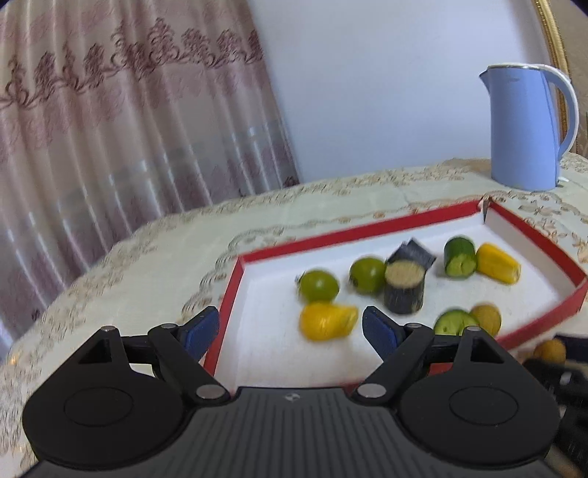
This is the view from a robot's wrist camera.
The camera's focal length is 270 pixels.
Measured in 3D, the distance from the spot at pixel (237, 365) to the pink curtain located at (110, 128) is 0.889 metres.
Measured in 3D, the distance from the spot at pixel (485, 118) to the spot at pixel (113, 148) is 1.446 metres.
Measured in 3D, the distance from the spot at pixel (325, 104) to the spot at pixel (440, 255) is 1.092 metres.
Measured in 3D, the distance from the spot at pixel (430, 239) to the spot at pixel (312, 138) is 1.088 metres.
The pink curtain located at (110, 128) sits 0.704 metres from the camera.
The range from the camera to the spot at pixel (113, 148) is 0.731 metres.
From the lens, the spot at pixel (325, 104) is about 1.137 metres away.
